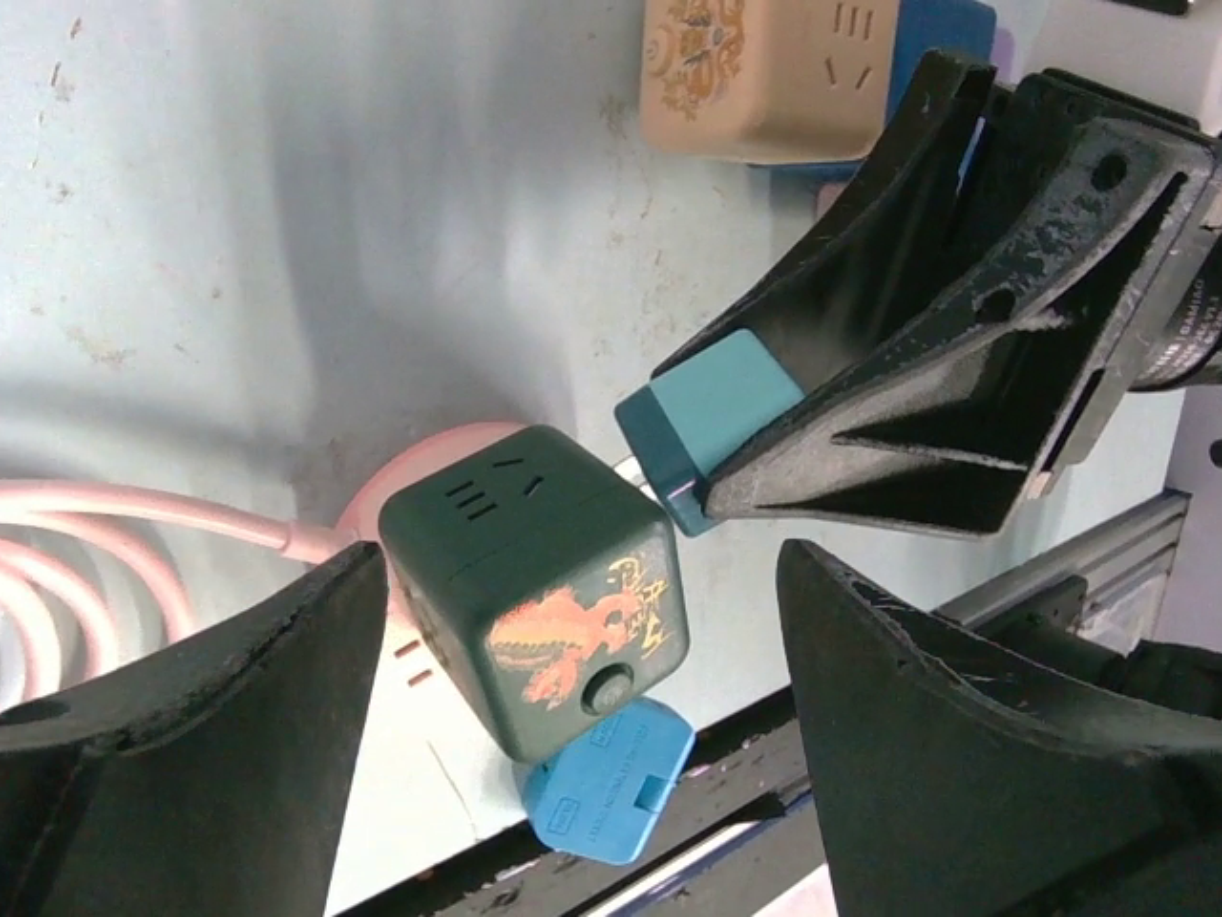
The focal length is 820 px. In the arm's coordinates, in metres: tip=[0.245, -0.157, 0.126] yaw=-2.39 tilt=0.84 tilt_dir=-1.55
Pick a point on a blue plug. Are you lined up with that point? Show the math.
Blue plug: pixel (598, 791)
Going straight down, the gripper lands at: (341, 425)
Offset right in the image ≈ 0.082 m
Offset up in the image ≈ -0.156 m
Image right, in the arm's axes = (cos(yaw), sin(yaw)) = (cos(-2.39), sin(-2.39)) = (-0.731, -0.683)
Image up, in the arm's axes = (-sin(yaw), cos(yaw)) = (0.683, -0.731)
Move = offset right · image right + offset up · image up = 0.082 · (-0.731, -0.683) + (-0.156) · (0.683, -0.731) = (-0.166, 0.058) m
Target = tip + move = (0.245, -0.157) + (-0.166, 0.058) = (0.079, -0.099) m
Distance to move = √((-0.166)² + 0.058²) = 0.176 m
Lined up (within 0.02 m)? 0.176 ≥ 0.02, so no
